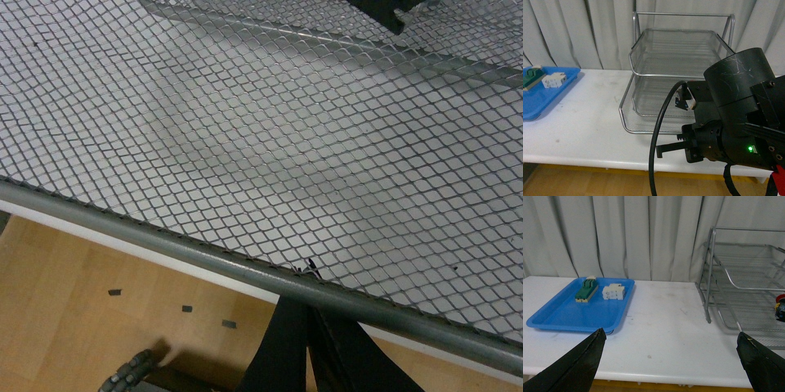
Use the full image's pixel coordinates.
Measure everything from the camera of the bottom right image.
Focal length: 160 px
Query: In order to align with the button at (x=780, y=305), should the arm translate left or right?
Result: Right
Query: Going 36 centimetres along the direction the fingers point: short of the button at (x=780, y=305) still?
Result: No
